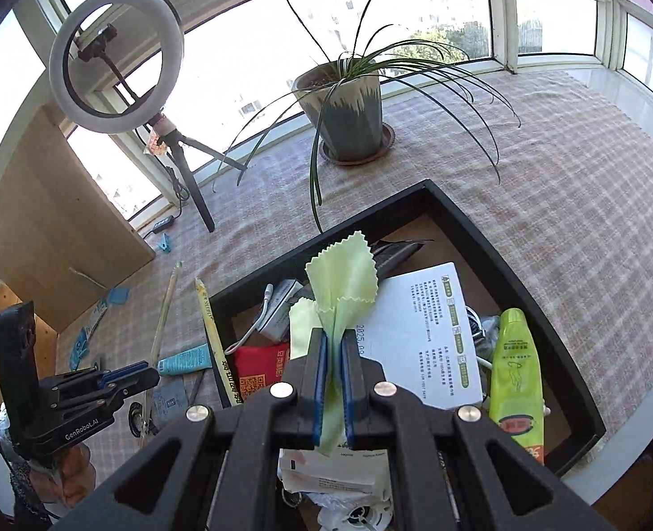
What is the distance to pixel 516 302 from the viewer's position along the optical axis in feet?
0.704

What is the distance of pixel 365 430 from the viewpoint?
0.063 meters

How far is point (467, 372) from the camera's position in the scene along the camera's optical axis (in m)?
0.154

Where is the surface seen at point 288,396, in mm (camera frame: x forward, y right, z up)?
(73, -11, -38)

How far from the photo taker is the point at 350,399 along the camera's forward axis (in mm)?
73

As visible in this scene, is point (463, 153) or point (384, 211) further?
point (463, 153)

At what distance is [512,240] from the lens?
28.1 centimetres

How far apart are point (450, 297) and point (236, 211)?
1.267 ft

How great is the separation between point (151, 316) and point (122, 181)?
1.076 feet

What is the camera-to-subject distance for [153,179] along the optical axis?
45.8 centimetres

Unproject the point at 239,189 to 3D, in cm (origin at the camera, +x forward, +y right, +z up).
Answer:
(49.2, -16.7, 14.5)

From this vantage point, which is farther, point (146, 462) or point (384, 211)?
point (384, 211)

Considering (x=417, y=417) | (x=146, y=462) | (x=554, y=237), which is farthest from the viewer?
(x=554, y=237)

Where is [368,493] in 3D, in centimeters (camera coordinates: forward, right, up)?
(15.0, 2.9, -17.0)

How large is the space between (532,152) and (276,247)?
1.458 feet

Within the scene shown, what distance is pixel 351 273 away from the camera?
0.435 ft

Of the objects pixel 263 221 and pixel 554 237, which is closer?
pixel 554 237

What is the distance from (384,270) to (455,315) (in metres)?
0.075

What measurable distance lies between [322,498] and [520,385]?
0.175m

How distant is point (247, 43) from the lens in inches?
14.64

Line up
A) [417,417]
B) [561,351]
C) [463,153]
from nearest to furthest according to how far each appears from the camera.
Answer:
[417,417] → [561,351] → [463,153]

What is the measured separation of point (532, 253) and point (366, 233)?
0.212 metres

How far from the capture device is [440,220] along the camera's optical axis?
311mm
